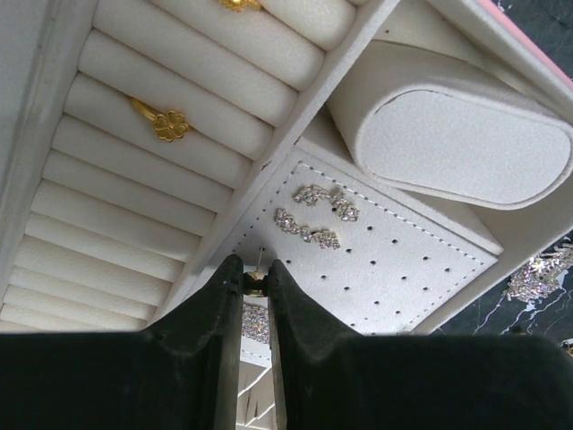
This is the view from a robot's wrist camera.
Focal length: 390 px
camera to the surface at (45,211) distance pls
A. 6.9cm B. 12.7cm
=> B.
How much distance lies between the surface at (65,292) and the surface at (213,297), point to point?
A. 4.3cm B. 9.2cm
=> B.
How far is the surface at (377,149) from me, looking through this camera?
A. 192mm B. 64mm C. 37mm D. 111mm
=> D.
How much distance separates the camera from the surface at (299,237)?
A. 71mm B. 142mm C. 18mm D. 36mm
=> B.
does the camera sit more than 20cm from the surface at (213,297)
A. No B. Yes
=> A.
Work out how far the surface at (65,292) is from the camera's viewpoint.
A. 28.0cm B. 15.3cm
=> B.
